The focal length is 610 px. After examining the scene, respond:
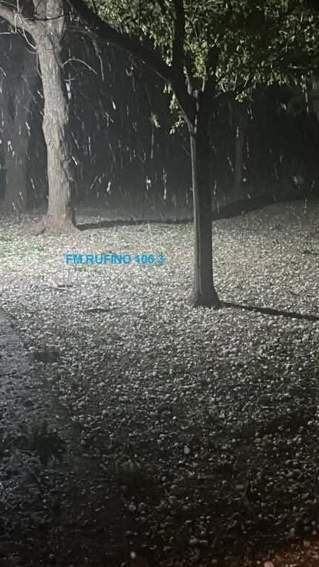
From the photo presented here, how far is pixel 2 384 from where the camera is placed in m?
6.68

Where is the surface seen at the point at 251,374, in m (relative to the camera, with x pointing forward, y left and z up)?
(6.55, -1.01, -1.00)

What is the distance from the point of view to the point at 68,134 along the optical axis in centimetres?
1788

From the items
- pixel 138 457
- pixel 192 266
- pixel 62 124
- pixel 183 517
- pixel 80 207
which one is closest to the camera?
pixel 183 517

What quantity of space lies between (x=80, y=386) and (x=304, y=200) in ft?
54.3

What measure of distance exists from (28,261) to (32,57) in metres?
9.93

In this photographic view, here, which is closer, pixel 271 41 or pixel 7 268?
pixel 271 41

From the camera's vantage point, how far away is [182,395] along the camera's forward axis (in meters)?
6.11

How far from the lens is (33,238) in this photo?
16.7m

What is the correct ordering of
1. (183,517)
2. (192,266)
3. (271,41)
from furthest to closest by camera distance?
(192,266), (271,41), (183,517)

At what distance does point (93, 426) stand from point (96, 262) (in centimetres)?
826

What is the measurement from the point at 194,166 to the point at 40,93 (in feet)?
66.9

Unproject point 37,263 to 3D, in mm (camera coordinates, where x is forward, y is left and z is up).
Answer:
(13584, 2647, 425)

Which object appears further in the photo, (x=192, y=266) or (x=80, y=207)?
(x=80, y=207)

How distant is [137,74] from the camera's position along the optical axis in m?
27.0

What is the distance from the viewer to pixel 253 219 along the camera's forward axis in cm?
1886

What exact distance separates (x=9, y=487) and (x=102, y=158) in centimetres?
2595

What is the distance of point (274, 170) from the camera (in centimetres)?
2809

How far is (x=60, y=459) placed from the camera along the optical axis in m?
5.05

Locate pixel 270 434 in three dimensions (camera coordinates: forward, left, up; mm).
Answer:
(5222, -971, -1333)

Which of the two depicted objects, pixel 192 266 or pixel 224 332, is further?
pixel 192 266

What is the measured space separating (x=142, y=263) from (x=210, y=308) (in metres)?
4.33

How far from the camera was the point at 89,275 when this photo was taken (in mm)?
12148
